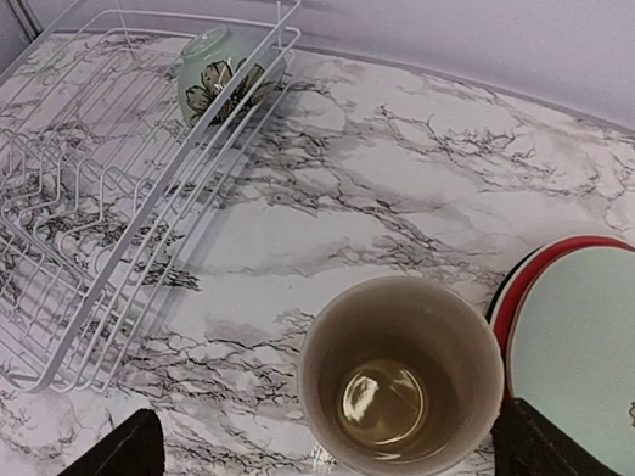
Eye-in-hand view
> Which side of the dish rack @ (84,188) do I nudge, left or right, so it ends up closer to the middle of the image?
Left.
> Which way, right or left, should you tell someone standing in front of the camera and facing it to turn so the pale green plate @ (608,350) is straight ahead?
Left.
